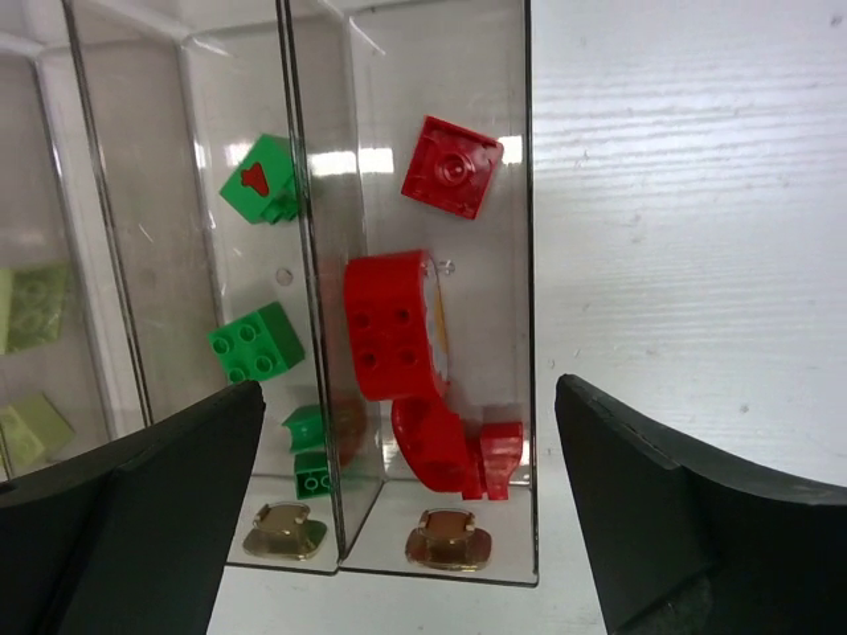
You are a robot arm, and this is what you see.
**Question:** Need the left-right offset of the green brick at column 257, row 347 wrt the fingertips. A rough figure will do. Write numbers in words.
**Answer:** Left by seventy-two millimetres.

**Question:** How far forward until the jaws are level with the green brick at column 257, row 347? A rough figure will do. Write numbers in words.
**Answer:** Sixty-five millimetres.

